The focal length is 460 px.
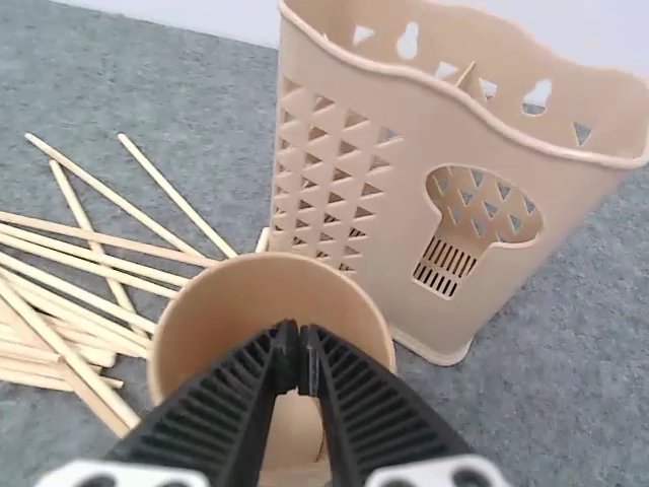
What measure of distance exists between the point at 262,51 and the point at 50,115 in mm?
185

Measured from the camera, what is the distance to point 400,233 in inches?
8.42

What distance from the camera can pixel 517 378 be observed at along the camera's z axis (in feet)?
0.898

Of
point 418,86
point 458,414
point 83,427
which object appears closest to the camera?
point 418,86

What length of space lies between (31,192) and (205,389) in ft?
0.844

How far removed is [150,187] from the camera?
1.006 feet

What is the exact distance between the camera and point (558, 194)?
15.7cm

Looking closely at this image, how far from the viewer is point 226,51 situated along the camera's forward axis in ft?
1.344

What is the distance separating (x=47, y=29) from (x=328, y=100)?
1.081ft

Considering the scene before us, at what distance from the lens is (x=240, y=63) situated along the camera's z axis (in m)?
0.404

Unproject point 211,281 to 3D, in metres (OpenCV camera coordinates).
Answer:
(-0.042, 0.013, 0.156)

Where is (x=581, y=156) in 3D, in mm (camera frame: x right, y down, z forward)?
(77, -27, 143)

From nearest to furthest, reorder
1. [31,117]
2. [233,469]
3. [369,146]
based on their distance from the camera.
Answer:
[233,469]
[369,146]
[31,117]

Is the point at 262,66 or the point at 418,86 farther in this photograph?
the point at 262,66

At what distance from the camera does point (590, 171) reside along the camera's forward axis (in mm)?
146

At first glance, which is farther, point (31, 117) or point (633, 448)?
point (31, 117)

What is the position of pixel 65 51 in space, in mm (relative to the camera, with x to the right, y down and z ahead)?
(-217, -155, 369)

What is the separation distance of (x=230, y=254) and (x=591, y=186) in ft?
0.667

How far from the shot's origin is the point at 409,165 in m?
0.183

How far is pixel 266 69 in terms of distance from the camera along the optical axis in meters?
0.406

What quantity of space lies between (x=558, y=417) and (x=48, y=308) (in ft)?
0.942

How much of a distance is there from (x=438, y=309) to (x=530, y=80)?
119mm

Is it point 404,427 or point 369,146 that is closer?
point 404,427
